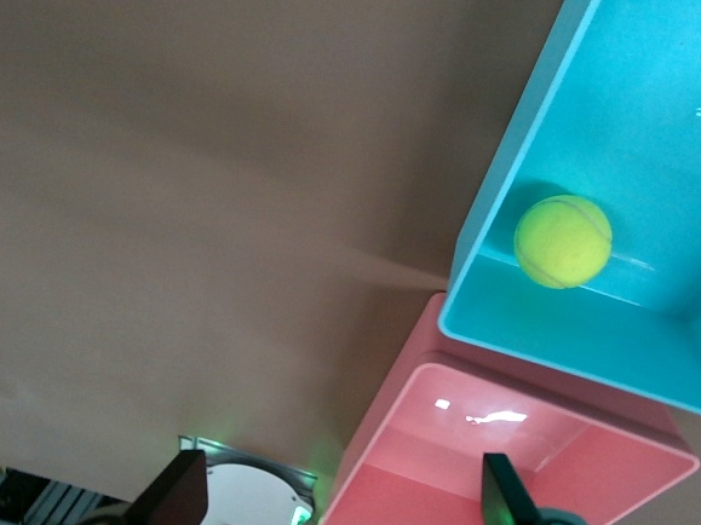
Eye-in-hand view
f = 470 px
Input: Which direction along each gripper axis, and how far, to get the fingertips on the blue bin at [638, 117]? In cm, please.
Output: right: 19.8, up: 16.4 and forward: 18.8
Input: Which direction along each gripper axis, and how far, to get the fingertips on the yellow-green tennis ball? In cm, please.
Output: right: 14.2, up: 7.9 and forward: 17.5
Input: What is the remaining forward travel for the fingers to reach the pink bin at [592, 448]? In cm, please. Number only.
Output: 31.5
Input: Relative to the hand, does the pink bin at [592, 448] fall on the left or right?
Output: right
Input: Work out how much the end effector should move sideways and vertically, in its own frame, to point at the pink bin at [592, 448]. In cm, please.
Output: right: 24.1 and down: 14.4
